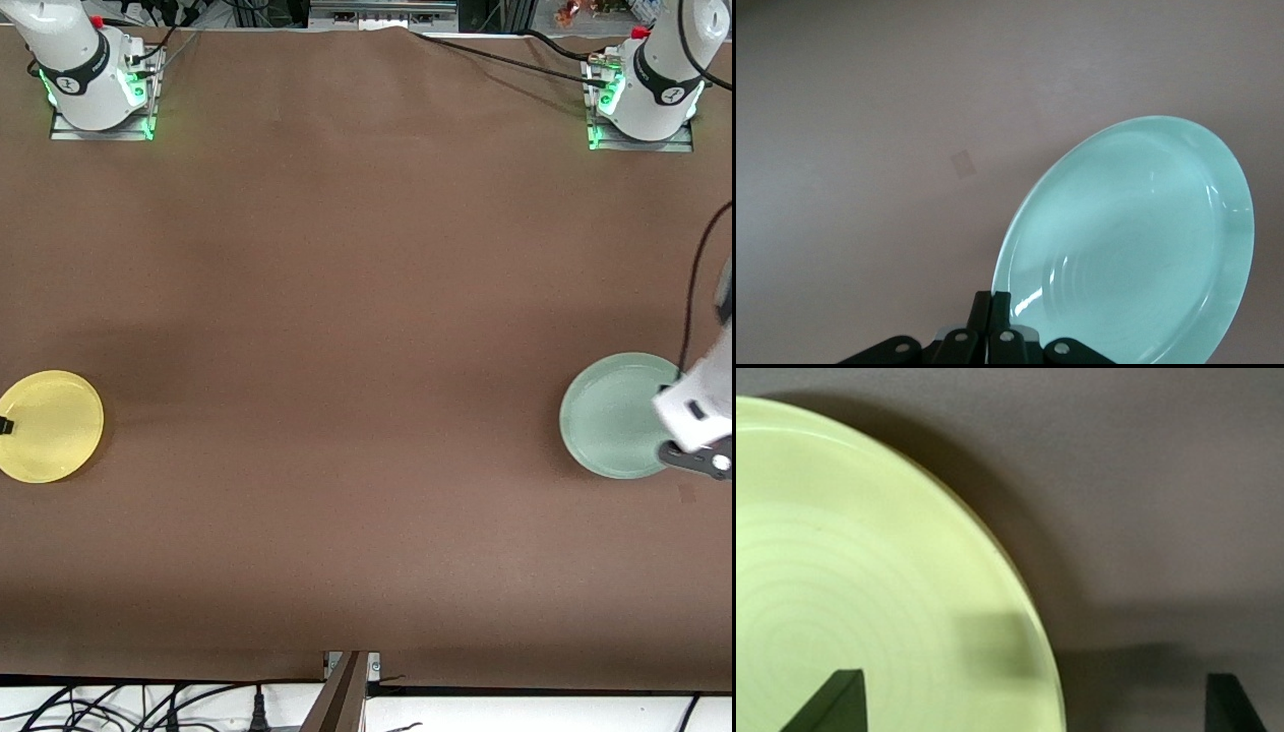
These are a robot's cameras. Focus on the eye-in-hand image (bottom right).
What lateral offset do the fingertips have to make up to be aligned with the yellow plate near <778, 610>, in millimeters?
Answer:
Roughly 86 millimeters left.
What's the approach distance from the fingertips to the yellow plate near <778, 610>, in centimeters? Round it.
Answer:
Close to 2 centimeters.
